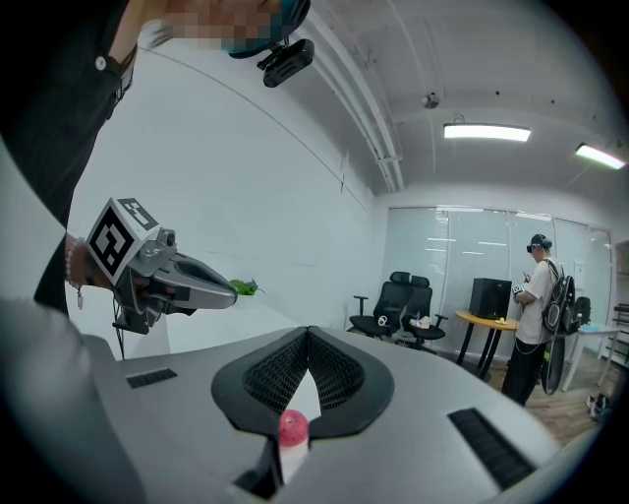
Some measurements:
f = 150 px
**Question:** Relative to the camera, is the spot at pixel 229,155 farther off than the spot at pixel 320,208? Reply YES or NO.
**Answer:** NO

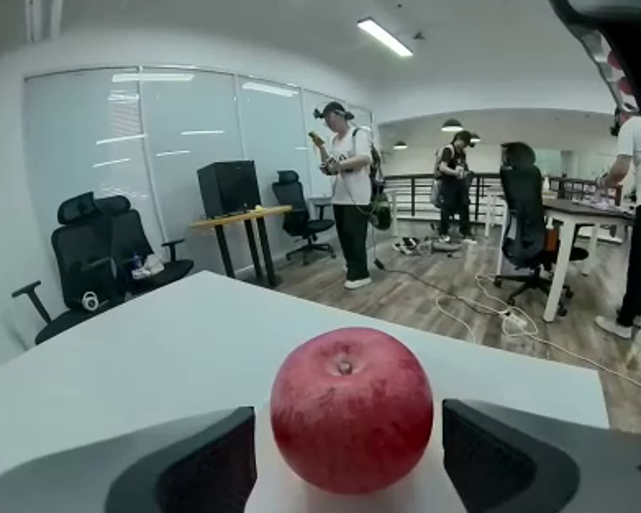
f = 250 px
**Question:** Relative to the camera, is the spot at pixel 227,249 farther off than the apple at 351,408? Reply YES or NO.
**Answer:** YES

